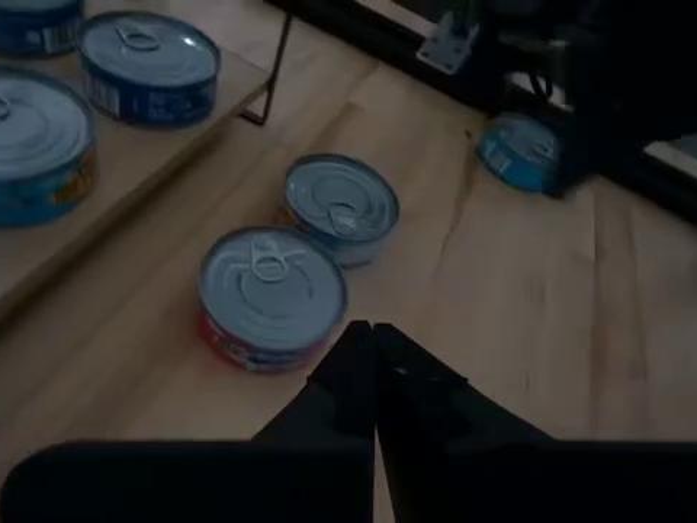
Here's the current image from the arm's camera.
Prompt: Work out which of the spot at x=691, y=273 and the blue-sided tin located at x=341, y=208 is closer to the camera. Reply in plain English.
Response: The blue-sided tin located at x=341, y=208 is closer.

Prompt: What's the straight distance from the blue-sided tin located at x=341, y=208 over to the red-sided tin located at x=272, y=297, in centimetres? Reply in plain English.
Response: Approximately 9.3 centimeters.

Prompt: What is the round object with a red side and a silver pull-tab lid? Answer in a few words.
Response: A short food tin

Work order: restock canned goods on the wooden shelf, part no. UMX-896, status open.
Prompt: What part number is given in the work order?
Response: The part number is UMX-896.

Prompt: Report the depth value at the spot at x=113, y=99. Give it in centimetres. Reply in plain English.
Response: Looks like 27.5 centimeters.

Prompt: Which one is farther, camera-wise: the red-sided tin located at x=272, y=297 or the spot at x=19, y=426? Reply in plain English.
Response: The red-sided tin located at x=272, y=297 is farther.

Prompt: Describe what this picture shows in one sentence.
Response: A dark gripper points toward several short round tins on a dimly lit wooden surface, with more tins on a raised wooden board at the left.

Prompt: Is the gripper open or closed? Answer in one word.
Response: Closed

